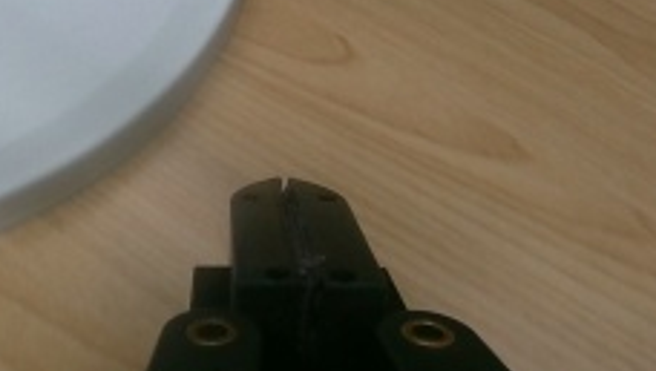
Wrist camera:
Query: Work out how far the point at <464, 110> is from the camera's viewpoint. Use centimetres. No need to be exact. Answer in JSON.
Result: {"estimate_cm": 17}
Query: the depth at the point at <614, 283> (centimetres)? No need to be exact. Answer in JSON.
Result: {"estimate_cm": 16}
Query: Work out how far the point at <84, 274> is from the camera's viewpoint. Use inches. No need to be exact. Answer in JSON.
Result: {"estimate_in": 5}
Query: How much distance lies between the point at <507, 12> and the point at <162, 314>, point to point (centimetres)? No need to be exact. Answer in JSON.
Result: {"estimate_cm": 13}
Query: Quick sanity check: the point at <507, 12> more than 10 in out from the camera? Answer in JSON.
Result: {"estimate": false}
